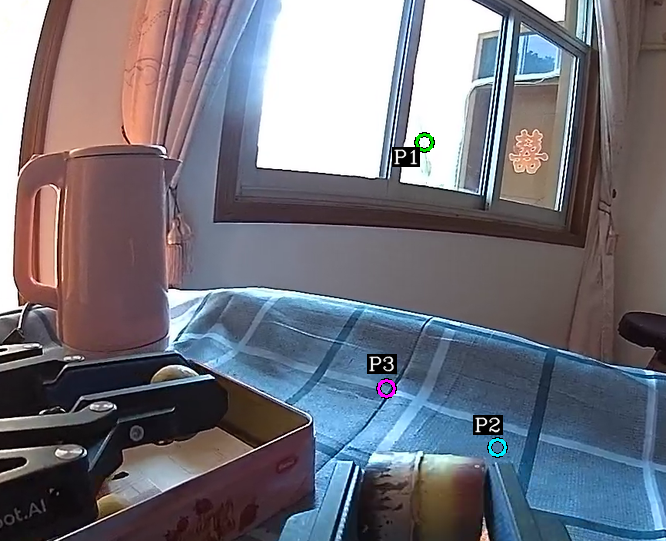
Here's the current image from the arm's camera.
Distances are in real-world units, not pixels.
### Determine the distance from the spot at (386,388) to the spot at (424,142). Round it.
~1.45m

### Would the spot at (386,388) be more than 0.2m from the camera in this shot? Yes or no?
Yes

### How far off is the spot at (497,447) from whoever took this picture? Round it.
~0.33m

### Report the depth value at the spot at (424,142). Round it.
~1.71m

